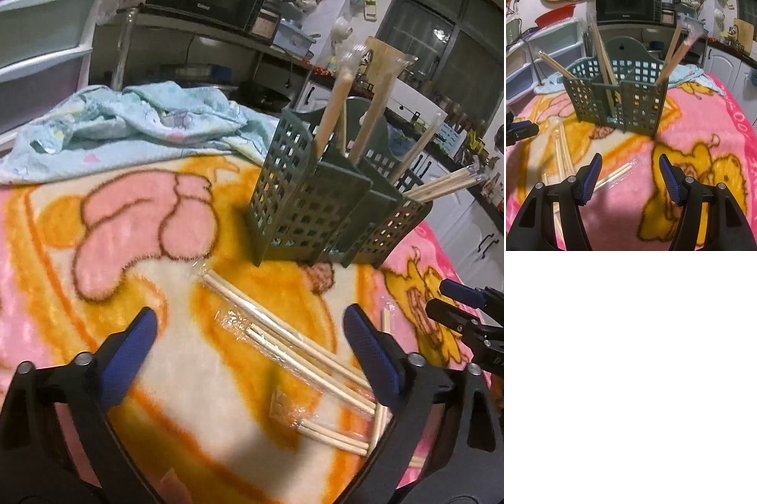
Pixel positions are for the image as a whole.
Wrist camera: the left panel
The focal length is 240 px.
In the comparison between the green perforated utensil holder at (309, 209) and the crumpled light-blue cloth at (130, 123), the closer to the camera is the green perforated utensil holder.
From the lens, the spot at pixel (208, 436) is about 11.1 cm away.
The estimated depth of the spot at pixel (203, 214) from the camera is 23.4 cm.
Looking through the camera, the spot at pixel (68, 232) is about 16.4 cm away.
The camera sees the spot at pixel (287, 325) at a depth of 17.9 cm.
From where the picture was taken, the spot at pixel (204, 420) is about 11.8 cm away.
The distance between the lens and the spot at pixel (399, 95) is 127.0 cm.
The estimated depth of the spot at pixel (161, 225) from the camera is 20.5 cm.
